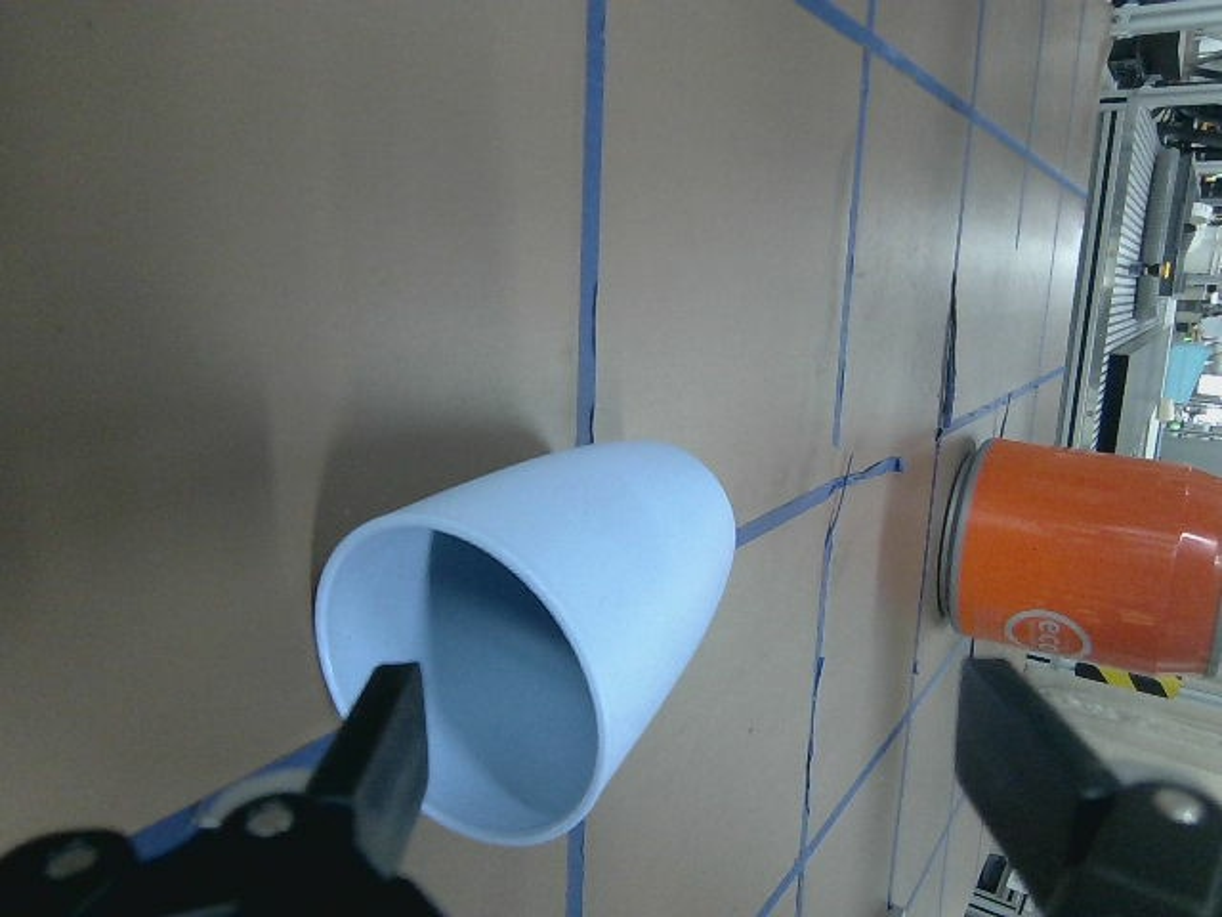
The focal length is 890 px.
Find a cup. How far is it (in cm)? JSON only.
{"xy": [548, 591], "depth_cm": 17.7}
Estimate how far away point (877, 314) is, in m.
0.538
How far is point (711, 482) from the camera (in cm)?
26.1
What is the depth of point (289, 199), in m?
0.190
